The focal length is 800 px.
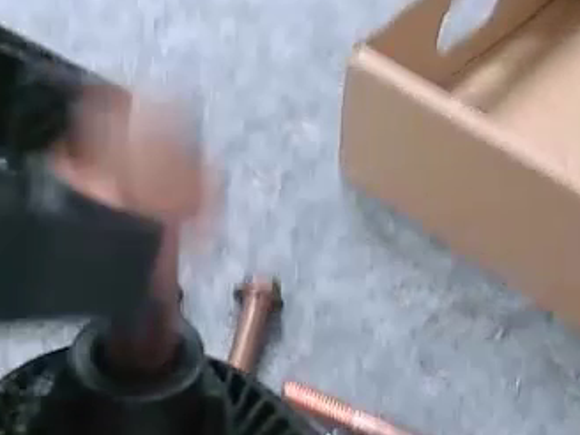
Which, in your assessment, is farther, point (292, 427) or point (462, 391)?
point (462, 391)

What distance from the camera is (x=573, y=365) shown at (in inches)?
11.68

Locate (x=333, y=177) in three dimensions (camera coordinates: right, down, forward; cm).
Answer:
(1.8, -1.7, 35.0)

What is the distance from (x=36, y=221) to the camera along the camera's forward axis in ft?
0.268

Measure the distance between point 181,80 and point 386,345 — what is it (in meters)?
0.169

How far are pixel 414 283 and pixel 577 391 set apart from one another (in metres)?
0.067

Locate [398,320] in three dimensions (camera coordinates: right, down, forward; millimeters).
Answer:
(41, 39, 309)

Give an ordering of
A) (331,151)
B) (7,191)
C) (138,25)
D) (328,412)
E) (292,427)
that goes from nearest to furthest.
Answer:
(7,191) → (292,427) → (328,412) → (331,151) → (138,25)

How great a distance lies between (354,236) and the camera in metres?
0.332

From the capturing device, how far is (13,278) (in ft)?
0.267

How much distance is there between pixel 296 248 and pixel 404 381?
69 millimetres

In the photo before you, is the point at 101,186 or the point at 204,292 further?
the point at 204,292

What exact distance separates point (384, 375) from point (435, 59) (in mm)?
150

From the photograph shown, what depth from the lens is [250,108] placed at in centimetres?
37.7

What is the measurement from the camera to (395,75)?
0.299m

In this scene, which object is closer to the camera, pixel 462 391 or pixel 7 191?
pixel 7 191

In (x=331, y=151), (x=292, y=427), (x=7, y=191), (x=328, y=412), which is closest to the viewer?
(x=7, y=191)

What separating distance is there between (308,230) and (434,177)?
2.13 inches

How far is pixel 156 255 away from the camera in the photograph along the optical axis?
95 millimetres

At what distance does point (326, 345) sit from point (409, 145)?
0.082m

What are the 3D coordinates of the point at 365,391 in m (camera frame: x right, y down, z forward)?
(0.027, 0.062, 0.291)

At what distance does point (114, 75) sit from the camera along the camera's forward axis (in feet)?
1.290

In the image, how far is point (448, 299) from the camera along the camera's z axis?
0.314m
